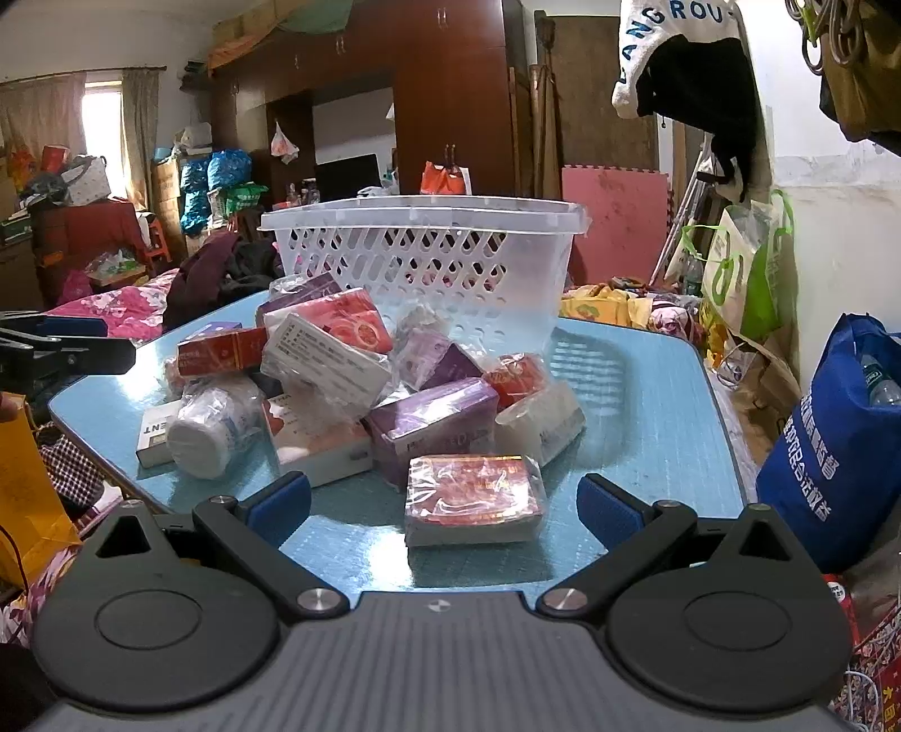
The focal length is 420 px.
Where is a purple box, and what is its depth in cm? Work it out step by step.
Location: (451, 418)
Edge pixels: (373, 455), (496, 411)
Apparent size = sqrt((496 - 373)^2 + (455 - 411)^2) = 131 px
Physical size: about 6.8 cm
Depth = focal length * physical size / apparent size = 420 * 6.8 / 131 = 21.8 cm
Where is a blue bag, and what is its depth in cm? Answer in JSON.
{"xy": [230, 166], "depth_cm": 269.8}
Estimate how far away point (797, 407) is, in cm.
47.2
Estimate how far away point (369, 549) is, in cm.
18.2
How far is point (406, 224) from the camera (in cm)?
29.5
